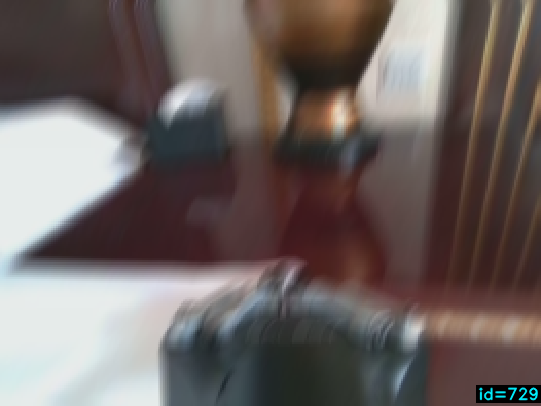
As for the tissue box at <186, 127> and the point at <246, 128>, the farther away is the point at <246, 128>.
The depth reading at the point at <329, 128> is 57.2 cm.
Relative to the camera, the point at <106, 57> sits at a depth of 64.8 cm.
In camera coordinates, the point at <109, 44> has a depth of 63.7 cm.
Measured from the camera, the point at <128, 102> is 69.7 cm away.
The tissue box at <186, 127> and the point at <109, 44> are 22.3 cm apart.
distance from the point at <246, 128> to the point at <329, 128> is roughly 32.2 cm
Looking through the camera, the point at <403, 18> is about 67.9 cm away.
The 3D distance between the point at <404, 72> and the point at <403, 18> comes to 10.8 cm.
